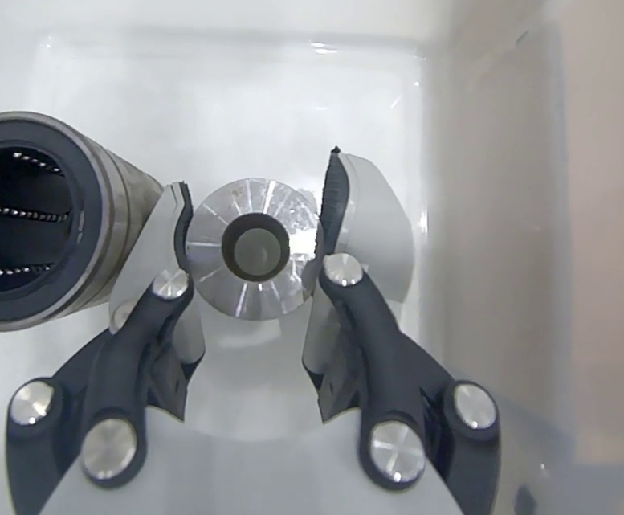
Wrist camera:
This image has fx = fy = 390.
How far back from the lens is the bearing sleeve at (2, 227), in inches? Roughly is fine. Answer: About 4 in from the camera.
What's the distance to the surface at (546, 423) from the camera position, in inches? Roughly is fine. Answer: Around 4 in.
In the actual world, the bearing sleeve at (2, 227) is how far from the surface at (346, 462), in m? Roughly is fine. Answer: ~0.10 m
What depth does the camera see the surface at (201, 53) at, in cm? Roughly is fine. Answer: I'd estimate 15 cm.
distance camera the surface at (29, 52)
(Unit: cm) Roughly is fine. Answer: Looks like 14 cm.
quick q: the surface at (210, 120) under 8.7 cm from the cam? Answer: No.
